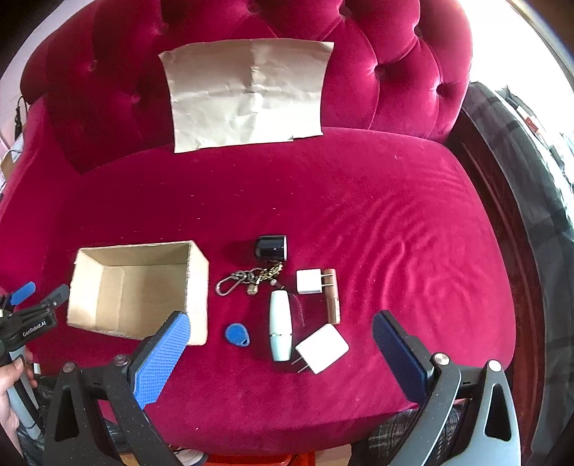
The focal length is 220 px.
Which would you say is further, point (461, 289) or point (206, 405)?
point (461, 289)

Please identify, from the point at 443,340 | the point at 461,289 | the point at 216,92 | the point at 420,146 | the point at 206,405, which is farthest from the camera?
the point at 420,146

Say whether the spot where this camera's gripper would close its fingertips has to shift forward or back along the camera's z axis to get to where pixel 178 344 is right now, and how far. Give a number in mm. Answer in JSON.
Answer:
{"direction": "back", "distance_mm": 38}

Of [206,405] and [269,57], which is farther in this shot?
[269,57]

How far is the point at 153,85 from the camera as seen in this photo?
0.29 meters

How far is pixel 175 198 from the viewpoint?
328mm

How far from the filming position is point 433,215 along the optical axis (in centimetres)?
33.2

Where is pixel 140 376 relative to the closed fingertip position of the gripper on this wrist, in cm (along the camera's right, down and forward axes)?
(-5.3, 1.0, -7.4)

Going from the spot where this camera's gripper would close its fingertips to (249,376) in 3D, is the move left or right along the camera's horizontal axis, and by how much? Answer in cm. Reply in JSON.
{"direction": "left", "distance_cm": 4.6}

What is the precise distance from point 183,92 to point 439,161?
57.3cm

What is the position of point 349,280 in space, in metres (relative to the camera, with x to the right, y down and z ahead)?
(0.085, 0.046, 0.281)

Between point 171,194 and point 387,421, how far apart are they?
1.567 ft

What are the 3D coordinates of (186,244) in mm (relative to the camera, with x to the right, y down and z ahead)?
(-118, -2, 243)

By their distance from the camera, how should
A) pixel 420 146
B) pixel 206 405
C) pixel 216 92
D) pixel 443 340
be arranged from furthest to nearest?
pixel 420 146 > pixel 216 92 > pixel 443 340 > pixel 206 405

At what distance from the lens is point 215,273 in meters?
0.28

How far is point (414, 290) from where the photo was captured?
0.28m

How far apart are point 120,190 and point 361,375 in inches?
20.44

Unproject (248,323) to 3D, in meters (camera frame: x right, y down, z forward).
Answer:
(-0.047, 0.095, 0.260)

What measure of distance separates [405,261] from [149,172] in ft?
1.57

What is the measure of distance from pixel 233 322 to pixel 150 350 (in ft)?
0.66

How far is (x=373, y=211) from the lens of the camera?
0.32 m

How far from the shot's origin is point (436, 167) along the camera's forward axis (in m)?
0.39

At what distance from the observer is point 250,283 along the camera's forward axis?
0.28 metres

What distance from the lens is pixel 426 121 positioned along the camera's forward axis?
0.42 m

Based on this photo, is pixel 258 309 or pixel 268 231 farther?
pixel 268 231

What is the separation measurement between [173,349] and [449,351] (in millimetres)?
353

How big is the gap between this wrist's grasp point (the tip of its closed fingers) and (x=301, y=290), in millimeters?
141
